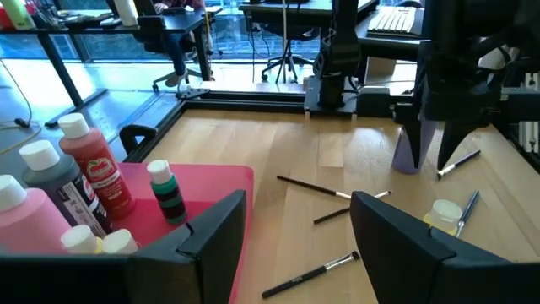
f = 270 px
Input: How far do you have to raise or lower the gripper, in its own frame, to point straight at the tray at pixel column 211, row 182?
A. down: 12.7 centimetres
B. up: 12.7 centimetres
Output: A
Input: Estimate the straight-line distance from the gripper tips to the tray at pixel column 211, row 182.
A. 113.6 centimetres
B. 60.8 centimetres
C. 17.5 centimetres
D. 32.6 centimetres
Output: D
